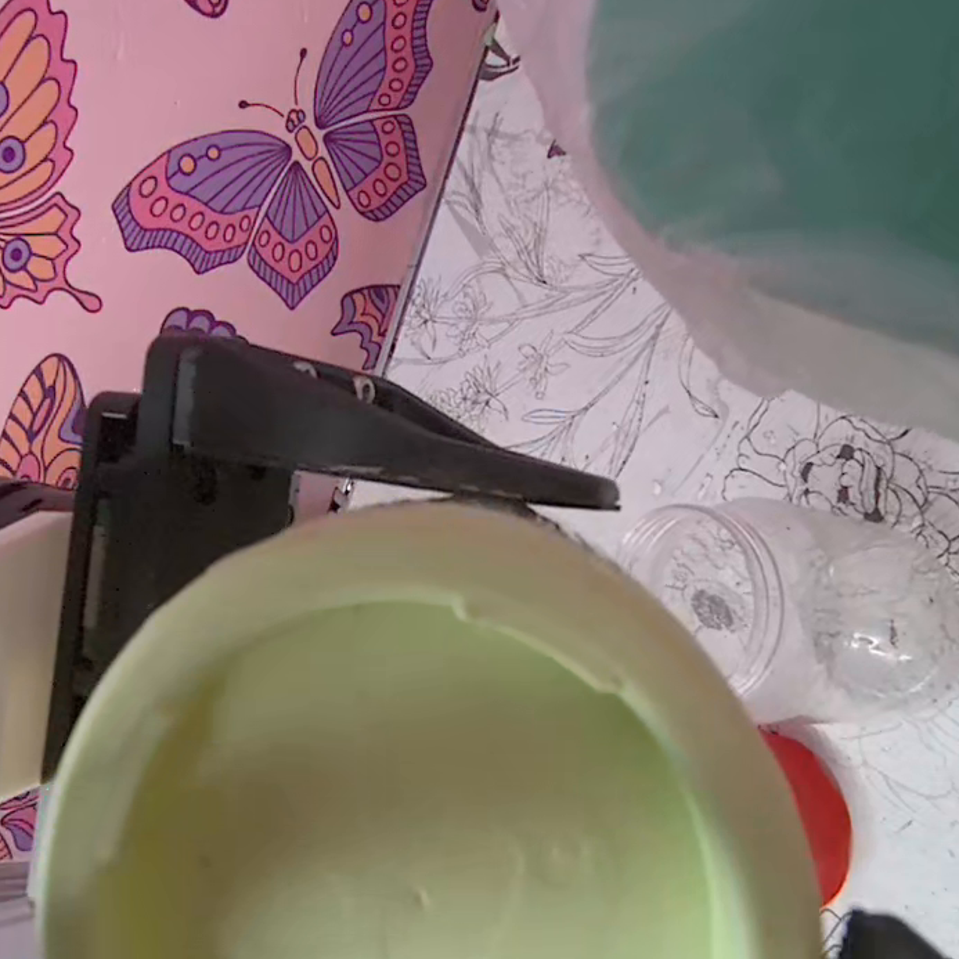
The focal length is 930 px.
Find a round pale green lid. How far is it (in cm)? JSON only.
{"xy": [431, 938], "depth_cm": 9.8}
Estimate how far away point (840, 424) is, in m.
0.41
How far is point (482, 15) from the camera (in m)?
0.74
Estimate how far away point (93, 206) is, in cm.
64.9
